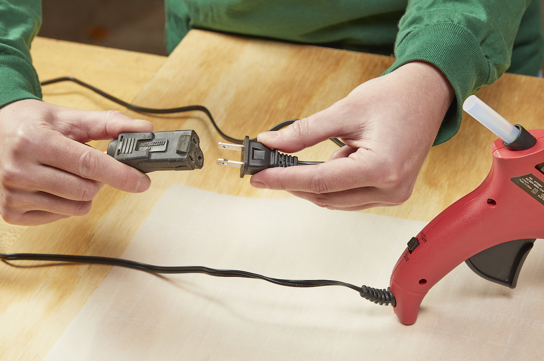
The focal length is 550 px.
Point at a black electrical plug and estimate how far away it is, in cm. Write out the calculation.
Pixel: (258, 157)
Edges: (217, 146), (320, 162)
Apparent size = √((320 - 217)² + (162 - 146)²) = 104 px
True size ≈ 7.1 cm
Depth = focal length · true size / apparent size = 550 · 7.1 / 104 = 37.5 cm
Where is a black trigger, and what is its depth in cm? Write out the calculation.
Pixel: (501, 261)
Edges: (475, 271), (532, 247)
Apparent size = √((532 - 475)² + (271 - 247)²) = 62 px
True size ≈ 4.2 cm
Depth = focal length · true size / apparent size = 550 · 4.2 / 62 = 37.3 cm
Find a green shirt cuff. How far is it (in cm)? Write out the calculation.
Pixel: (449, 62)
Edges: (429, 26), (460, 125)
Apparent size = √((460 - 429)² + (125 - 26)²) = 104 px
True size ≈ 7.7 cm
Depth = focal length · true size / apparent size = 550 · 7.7 / 104 = 40.7 cm
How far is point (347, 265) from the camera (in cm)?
41.5
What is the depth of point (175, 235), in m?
0.44
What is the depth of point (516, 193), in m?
0.33
